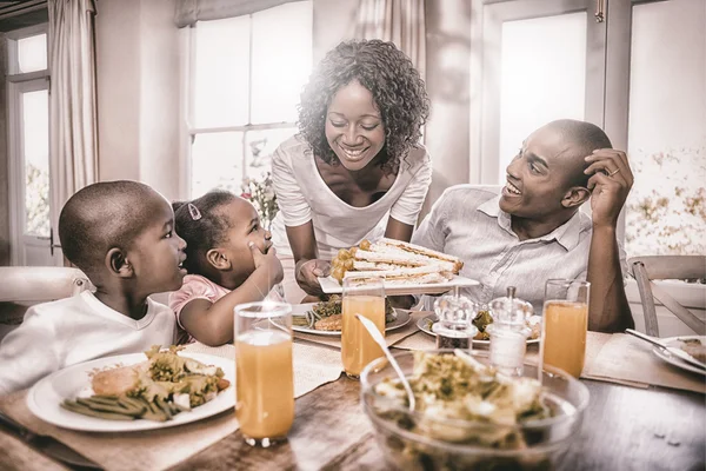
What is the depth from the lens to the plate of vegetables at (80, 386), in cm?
81.3
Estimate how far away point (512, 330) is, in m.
0.943
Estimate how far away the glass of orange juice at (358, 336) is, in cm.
101.3
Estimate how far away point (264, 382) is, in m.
0.729
